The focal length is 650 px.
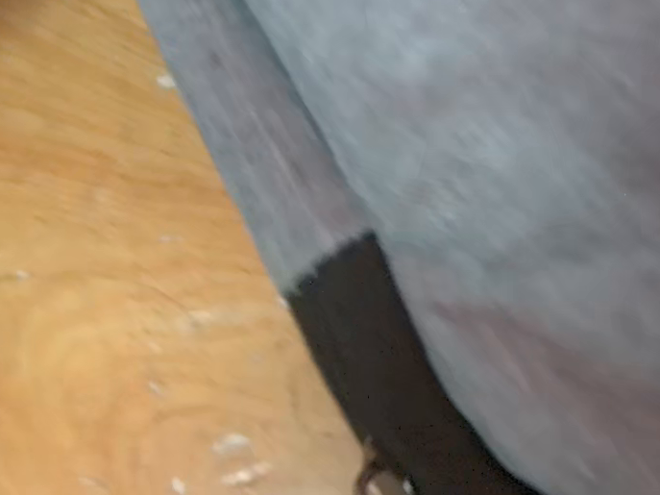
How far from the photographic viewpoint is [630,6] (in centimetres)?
8.4

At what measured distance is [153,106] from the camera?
14.4 centimetres

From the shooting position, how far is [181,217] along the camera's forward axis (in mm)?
137

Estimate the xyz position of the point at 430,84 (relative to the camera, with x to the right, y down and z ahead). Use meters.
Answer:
(0.016, -0.023, 0.096)

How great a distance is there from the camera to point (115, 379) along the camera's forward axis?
13.5cm

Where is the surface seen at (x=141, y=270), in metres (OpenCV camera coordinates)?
(-0.037, 0.004, 0.138)

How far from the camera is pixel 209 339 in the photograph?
131mm

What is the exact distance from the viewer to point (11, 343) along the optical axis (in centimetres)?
14.3

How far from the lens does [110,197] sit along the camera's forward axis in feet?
0.469

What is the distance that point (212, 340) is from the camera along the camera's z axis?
13.1 centimetres

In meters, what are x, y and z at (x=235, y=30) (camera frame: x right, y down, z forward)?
(-0.016, -0.036, 0.116)

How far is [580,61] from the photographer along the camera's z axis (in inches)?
3.37
